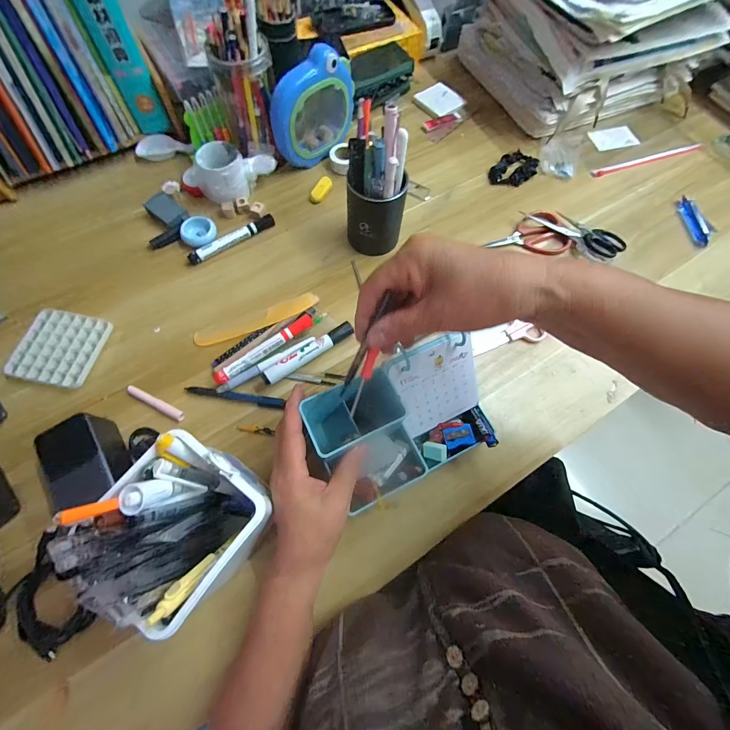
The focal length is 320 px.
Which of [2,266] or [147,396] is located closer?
[147,396]

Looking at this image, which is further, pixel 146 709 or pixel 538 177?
pixel 538 177

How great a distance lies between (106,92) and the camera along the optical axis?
0.477 meters

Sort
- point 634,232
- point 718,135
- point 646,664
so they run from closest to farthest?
point 646,664 → point 634,232 → point 718,135

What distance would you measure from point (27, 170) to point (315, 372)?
560 millimetres

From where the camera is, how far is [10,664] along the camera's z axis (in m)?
0.302

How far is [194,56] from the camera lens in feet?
1.561

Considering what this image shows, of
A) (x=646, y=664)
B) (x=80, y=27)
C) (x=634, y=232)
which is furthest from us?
(x=634, y=232)

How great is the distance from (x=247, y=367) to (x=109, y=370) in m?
0.177

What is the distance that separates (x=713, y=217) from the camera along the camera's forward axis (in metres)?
0.548

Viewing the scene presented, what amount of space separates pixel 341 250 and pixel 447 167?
254 mm

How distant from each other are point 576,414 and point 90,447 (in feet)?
1.838

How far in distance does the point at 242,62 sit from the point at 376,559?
2.071 feet

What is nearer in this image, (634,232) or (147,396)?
(147,396)

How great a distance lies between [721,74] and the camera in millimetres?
628

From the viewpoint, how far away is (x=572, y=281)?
19.1 centimetres

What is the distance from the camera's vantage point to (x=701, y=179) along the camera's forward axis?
0.570 metres

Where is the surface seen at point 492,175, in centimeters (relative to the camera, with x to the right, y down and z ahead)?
(21.9, -32.6, 55.5)

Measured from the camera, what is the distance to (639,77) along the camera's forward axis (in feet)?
1.962

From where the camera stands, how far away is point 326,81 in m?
0.465

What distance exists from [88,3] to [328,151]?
33.2 centimetres

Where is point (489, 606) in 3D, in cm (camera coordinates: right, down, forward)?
(9.1, 17.5, 23.3)

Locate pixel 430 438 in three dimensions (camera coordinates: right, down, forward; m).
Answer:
(0.077, 0.086, 0.376)
